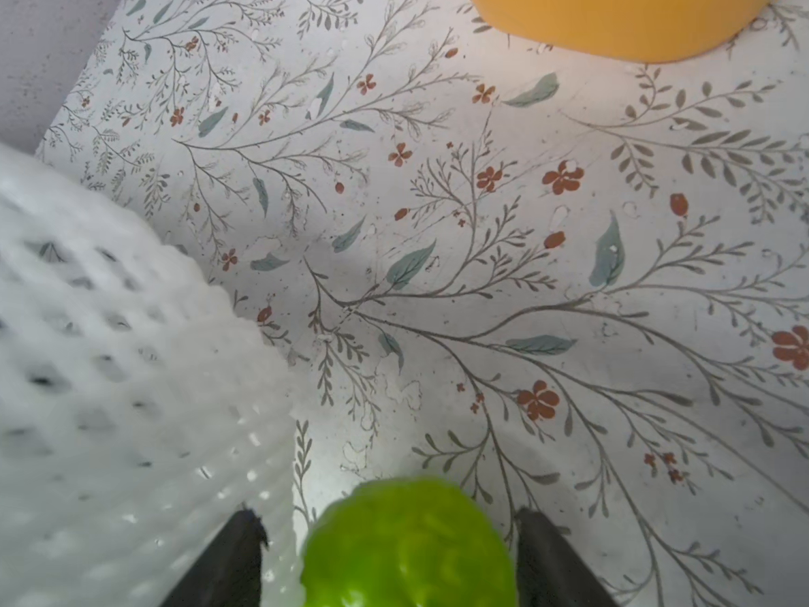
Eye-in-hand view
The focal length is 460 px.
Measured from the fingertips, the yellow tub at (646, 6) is 0.195 metres away.
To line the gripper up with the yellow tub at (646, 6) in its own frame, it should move 0.097 metres right and 0.097 metres up.
